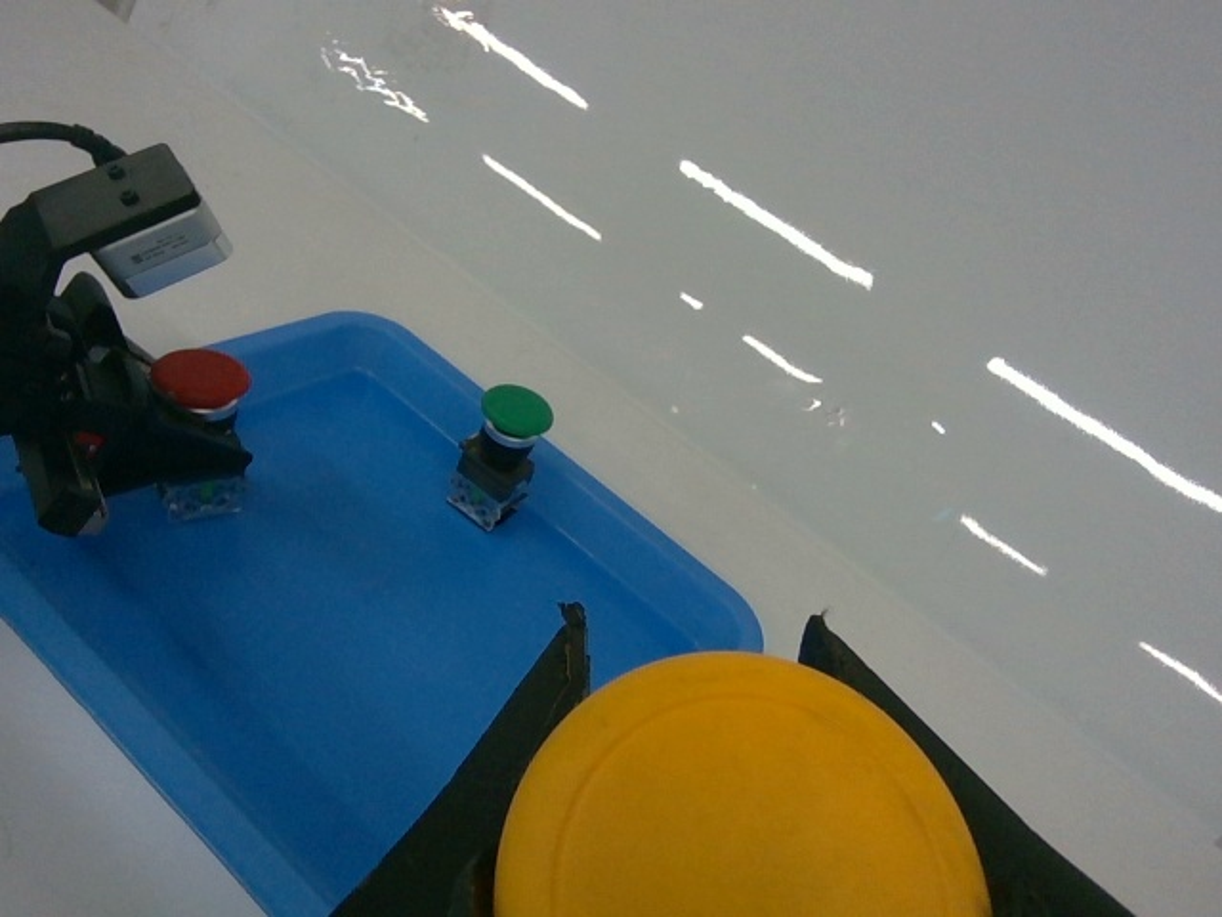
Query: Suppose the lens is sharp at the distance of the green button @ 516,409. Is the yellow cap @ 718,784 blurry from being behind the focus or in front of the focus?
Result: in front of the focus
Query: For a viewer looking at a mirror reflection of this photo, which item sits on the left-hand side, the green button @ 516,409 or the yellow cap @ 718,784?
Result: the yellow cap
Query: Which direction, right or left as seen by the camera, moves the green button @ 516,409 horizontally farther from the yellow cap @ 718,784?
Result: left
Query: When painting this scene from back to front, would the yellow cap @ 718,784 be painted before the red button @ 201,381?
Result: no
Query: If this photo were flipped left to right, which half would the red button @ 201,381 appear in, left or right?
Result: right
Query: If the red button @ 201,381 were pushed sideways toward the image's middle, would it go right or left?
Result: right
